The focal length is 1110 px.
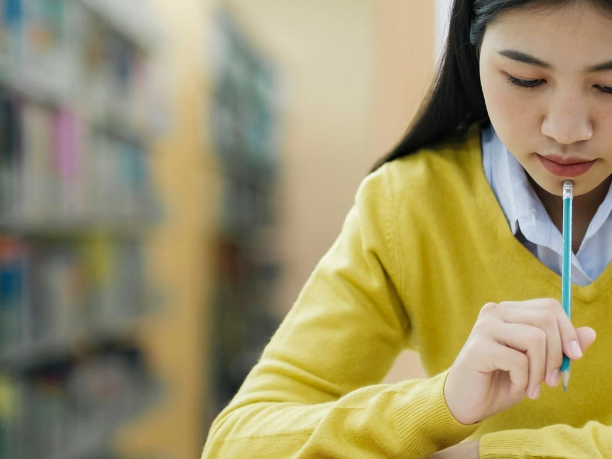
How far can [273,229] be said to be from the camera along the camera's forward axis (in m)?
7.98

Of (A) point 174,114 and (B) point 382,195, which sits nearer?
(B) point 382,195

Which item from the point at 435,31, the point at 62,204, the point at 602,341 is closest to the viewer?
the point at 602,341

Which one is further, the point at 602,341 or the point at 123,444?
the point at 123,444

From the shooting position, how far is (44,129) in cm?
329

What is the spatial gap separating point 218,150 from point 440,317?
4528mm

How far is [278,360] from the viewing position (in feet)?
3.86

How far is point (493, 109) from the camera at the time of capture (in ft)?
3.42

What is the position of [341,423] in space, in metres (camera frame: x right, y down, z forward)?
(0.03, 0.17, 0.99)

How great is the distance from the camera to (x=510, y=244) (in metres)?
1.19

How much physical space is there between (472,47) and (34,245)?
2549mm

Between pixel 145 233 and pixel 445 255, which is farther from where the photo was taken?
pixel 145 233

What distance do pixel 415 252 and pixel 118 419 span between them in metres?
3.08

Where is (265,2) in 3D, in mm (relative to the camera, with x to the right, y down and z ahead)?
(-282, -1594, 7843)

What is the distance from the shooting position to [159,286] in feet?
16.4

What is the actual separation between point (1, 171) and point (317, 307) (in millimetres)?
1861

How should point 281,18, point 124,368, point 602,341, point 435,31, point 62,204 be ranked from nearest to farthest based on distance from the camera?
point 602,341 < point 435,31 < point 62,204 < point 124,368 < point 281,18

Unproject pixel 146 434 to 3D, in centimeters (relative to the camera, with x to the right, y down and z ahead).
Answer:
(-69, 89, 498)

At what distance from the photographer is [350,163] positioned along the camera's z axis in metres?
7.97

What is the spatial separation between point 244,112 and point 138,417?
2.58 metres

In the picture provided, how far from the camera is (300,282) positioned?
7764 mm

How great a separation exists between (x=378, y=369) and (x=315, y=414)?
23 centimetres

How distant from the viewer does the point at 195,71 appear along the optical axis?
204 inches
